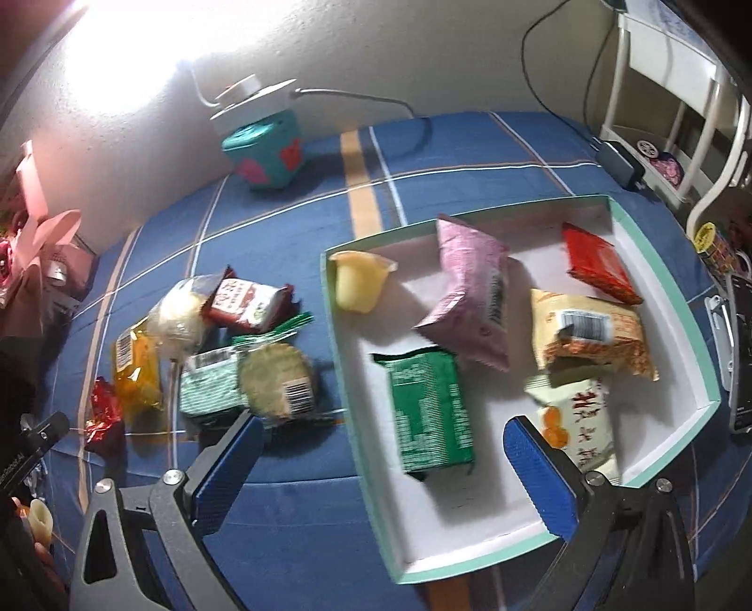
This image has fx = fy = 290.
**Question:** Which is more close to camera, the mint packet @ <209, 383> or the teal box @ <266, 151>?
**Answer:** the mint packet

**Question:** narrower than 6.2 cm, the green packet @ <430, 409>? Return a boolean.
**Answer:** true

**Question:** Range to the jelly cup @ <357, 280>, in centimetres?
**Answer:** approximately 19.4 cm

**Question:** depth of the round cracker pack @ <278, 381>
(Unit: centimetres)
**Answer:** approximately 17.9 cm

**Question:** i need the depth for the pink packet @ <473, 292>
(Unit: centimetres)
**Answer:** approximately 16.2 cm

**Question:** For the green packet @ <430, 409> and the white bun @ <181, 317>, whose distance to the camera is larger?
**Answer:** the white bun

